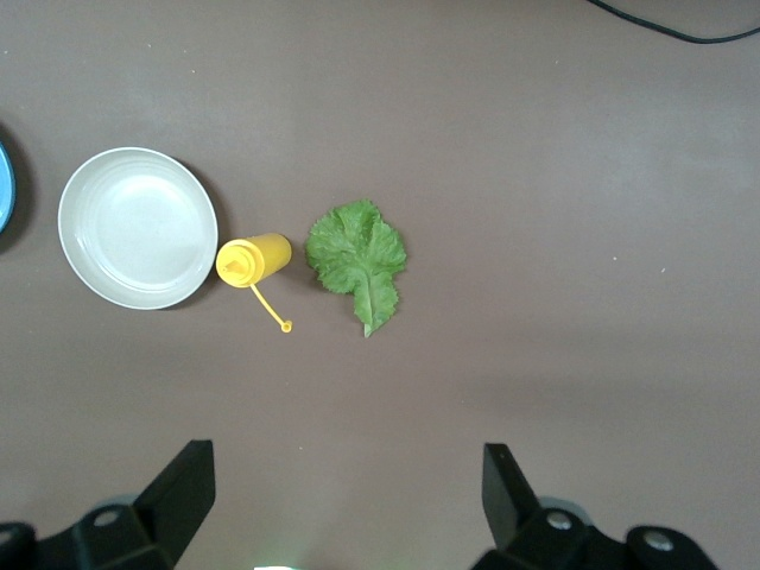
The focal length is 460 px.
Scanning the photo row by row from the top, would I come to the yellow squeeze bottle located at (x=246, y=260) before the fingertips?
yep
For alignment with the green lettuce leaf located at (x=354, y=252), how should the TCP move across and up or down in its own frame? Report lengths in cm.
left: 2.1cm; up: 5.5cm
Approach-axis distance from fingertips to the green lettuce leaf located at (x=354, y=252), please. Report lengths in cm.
around 41.5cm
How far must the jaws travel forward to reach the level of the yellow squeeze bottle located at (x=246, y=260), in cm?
around 27.9cm
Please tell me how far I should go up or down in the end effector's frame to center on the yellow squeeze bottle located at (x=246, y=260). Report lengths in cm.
up: 5.3cm
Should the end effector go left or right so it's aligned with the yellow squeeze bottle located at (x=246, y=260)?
left
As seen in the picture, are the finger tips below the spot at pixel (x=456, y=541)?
nope
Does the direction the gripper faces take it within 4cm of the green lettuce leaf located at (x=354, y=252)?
nope
